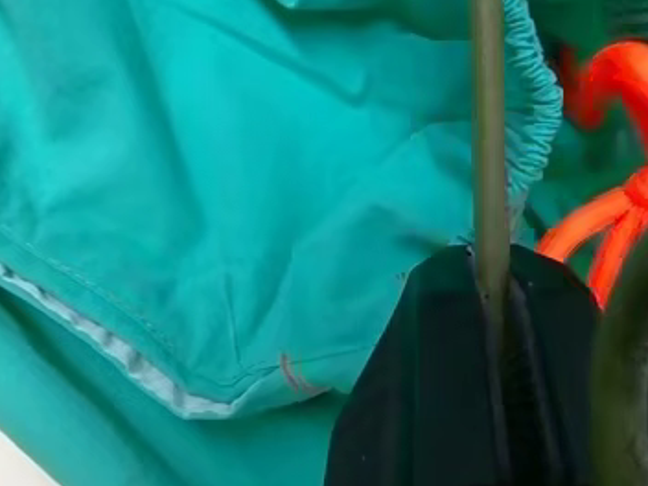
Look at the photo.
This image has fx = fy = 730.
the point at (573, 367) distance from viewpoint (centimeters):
6.5
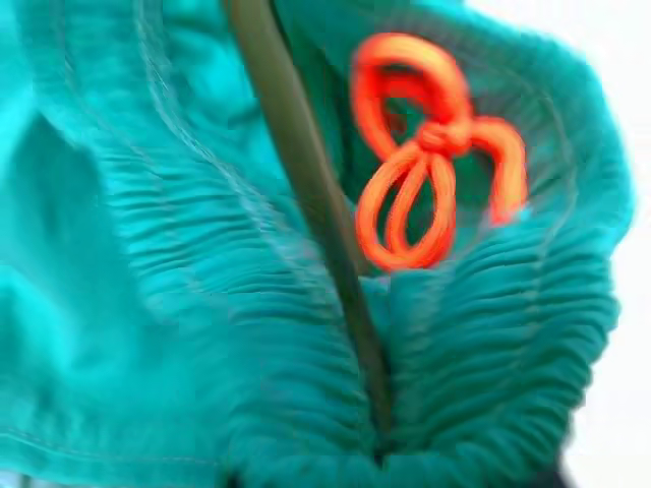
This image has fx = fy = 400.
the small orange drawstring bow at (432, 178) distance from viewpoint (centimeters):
9.3
